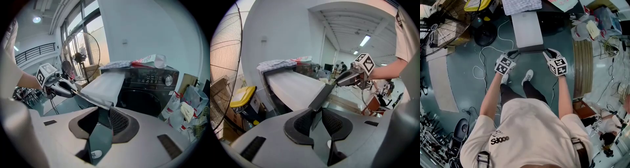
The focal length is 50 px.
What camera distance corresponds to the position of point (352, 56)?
393.8 cm

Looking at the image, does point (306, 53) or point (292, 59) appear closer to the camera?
point (292, 59)

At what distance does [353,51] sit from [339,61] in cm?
232.7

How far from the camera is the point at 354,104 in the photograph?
1486 millimetres

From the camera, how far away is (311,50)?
4.680 ft

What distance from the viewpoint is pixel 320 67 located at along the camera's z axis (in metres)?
2.089

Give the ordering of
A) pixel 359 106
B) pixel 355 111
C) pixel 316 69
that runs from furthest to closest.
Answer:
pixel 359 106, pixel 355 111, pixel 316 69

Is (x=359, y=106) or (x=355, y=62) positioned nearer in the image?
(x=355, y=62)

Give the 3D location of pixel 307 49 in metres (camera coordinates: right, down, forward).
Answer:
(-0.262, -1.020, 1.270)

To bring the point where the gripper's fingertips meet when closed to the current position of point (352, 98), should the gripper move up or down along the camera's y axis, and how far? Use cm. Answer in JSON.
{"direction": "down", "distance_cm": 59.9}

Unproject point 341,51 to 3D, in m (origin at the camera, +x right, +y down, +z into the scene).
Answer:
(2.633, -3.405, 4.330)

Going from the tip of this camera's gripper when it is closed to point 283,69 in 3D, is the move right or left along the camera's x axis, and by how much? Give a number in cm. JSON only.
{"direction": "left", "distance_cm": 20.4}

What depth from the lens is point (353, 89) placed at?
2655mm

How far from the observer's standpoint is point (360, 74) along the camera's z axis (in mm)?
177

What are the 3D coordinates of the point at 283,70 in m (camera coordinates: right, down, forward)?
(-0.203, -0.080, 0.262)

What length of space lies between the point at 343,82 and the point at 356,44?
14.570ft

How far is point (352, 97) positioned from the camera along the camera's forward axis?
6.475 feet

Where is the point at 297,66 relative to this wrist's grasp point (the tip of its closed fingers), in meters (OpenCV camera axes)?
(-0.147, -0.182, 0.219)

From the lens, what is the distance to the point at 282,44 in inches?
26.63

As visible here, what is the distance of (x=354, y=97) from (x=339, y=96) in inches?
33.98

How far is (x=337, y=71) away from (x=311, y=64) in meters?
4.268

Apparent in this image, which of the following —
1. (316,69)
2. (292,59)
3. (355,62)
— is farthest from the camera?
(316,69)

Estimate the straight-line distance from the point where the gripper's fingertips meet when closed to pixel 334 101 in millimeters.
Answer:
1606

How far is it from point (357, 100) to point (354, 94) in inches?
20.47

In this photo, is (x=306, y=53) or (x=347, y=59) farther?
(x=347, y=59)

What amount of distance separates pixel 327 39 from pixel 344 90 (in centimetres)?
301.3

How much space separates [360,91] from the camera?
8.272ft
